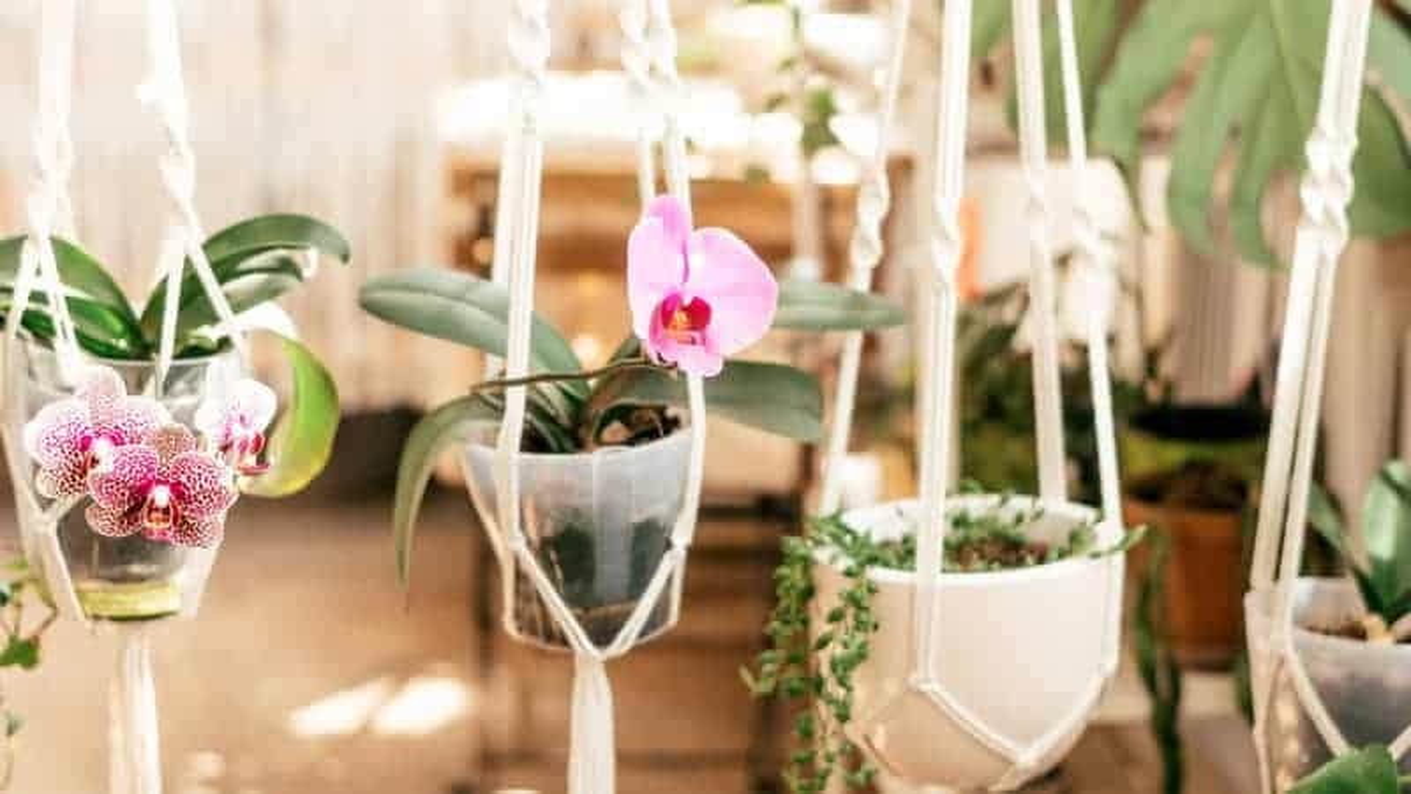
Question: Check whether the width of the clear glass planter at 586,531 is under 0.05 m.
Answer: nope

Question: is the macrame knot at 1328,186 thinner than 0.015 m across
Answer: nope

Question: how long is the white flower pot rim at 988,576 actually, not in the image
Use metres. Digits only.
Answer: 0.16

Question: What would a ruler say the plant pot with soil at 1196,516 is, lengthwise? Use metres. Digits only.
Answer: 0.23

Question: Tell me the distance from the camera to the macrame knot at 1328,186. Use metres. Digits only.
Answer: 1.17

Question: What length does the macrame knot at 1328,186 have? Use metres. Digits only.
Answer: 0.06

